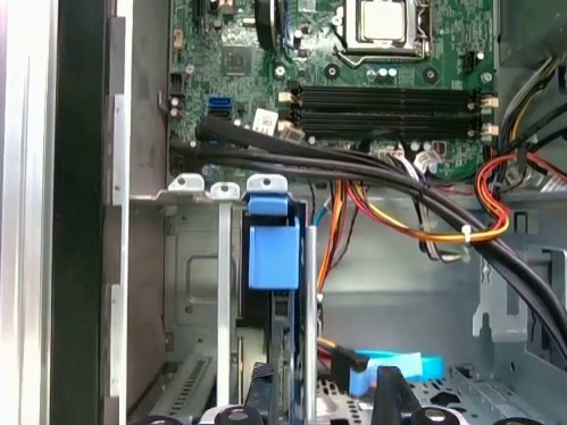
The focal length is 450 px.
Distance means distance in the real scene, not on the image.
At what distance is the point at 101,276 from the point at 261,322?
0.07m

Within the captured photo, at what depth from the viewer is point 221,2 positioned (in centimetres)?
32.1

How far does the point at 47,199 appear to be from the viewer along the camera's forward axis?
349mm

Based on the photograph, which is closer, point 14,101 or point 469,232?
point 469,232

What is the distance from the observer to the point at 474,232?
0.25 meters

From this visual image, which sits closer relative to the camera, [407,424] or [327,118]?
[407,424]

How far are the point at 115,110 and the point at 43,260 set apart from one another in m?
0.22

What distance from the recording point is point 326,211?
29.6cm

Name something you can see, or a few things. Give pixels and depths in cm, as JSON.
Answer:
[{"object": "cage", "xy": [193, 303], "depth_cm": 34.5}, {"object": "disk", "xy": [275, 257], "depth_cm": 19.1}]

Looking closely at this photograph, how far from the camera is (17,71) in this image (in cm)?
34.9

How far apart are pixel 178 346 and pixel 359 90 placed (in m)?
0.23

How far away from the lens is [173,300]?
0.34 metres

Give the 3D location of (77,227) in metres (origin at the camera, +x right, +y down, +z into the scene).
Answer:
(-0.079, 0.006, 0.175)

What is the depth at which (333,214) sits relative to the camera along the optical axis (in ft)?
0.91

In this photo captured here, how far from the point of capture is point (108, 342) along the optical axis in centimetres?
18.0

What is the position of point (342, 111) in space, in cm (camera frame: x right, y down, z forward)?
(4.4, -7.4, 33.0)

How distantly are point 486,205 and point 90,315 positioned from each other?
24.0 cm

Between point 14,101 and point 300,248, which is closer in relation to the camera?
point 300,248
